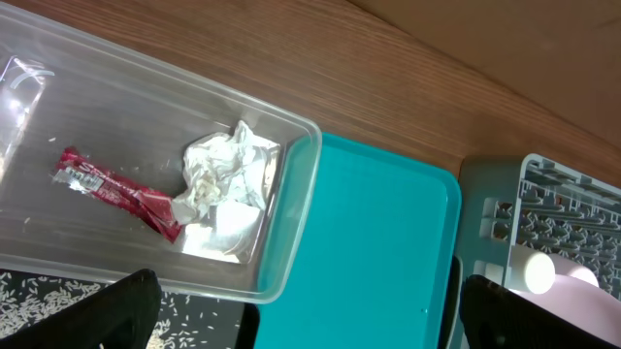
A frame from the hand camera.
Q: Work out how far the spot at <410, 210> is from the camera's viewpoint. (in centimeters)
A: 48.9 centimeters.
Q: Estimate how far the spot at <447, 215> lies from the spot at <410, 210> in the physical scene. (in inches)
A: 2.8 inches.
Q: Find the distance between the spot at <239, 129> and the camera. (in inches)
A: 13.5 inches.
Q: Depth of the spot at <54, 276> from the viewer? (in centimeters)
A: 31.8 centimeters.
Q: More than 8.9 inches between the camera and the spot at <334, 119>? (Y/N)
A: Y.
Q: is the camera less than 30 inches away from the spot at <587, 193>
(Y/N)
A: Y.
